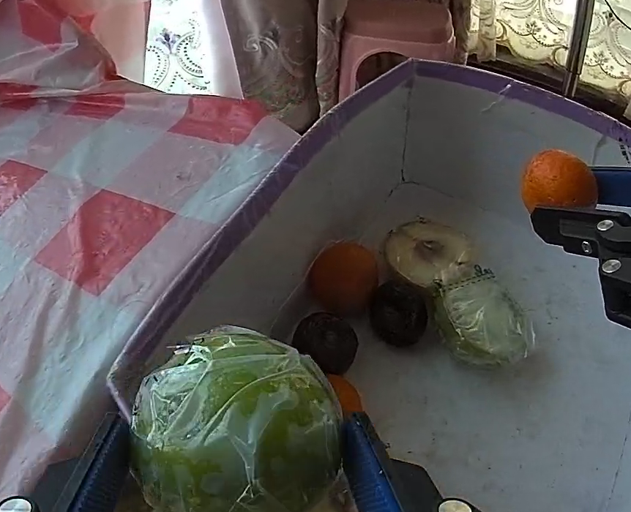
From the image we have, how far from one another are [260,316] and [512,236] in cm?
21.9

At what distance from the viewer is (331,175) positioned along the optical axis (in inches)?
10.65

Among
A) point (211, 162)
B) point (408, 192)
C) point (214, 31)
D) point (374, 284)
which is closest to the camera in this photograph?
point (211, 162)

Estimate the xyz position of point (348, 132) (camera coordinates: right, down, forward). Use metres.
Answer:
(0.022, -0.076, 0.270)

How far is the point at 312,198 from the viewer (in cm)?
25.8

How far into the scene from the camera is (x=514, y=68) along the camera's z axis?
5.117 ft

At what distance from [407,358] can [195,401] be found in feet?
0.650

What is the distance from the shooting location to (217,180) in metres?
0.221

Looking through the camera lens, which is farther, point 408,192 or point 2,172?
point 408,192

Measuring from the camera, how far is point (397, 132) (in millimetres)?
336

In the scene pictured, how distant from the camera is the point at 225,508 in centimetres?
8.6

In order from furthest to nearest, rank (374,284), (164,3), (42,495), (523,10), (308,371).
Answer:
(523,10) → (164,3) → (374,284) → (308,371) → (42,495)

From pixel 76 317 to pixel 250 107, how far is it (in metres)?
0.159

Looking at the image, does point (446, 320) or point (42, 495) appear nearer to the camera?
point (42, 495)

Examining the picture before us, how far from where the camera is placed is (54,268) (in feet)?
0.614

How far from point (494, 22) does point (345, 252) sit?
157.2 cm

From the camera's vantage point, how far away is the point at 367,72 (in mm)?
1206

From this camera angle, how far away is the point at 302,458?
9.2 centimetres

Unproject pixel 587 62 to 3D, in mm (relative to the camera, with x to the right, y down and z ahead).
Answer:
(1079, -768, 1403)

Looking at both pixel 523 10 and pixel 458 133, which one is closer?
pixel 458 133

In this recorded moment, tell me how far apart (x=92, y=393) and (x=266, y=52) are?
1046 mm

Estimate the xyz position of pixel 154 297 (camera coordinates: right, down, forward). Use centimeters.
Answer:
(-6.4, 1.6, 17.1)

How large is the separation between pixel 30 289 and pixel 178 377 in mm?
127
